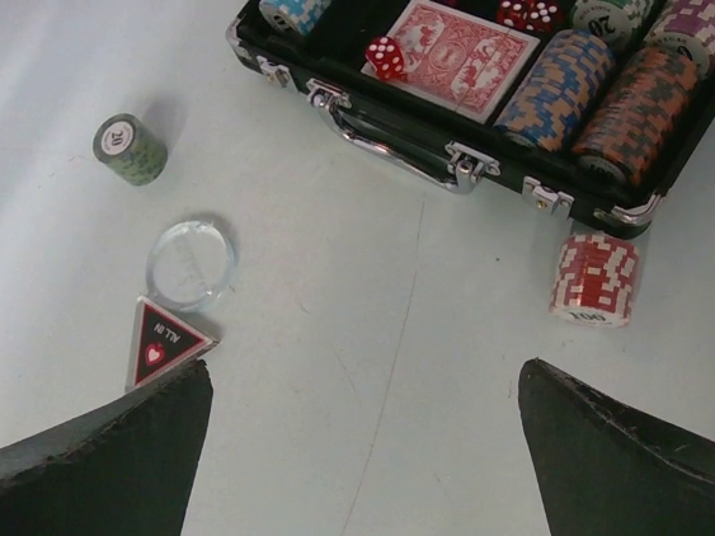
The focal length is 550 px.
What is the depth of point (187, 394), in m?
0.131
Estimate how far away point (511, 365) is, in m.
0.304
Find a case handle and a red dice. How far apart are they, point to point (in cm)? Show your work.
Case handle: pixel (469, 164), depth ~ 30.1 cm
Red dice: pixel (384, 50), depth ~ 32.4 cm
Offset in the image plane ~ 8.7 cm
Depth offset = 32.4 - 30.1 = 2.3 cm
Total distance = sqrt(offset in the image plane**2 + depth offset**2) = sqrt(8.7**2 + 2.3**2) = 9.0 cm
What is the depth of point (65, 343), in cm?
38.9
